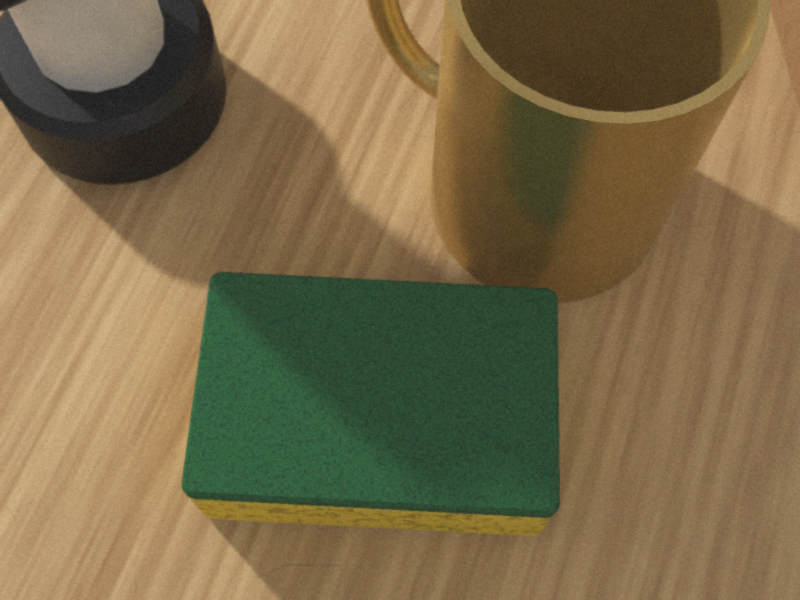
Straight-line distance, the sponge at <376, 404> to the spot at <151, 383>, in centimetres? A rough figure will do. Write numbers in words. Eight centimetres
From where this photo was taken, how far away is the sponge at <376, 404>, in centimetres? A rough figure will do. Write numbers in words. Twenty-seven centimetres
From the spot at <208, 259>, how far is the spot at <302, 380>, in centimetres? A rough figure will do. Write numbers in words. Seven centimetres
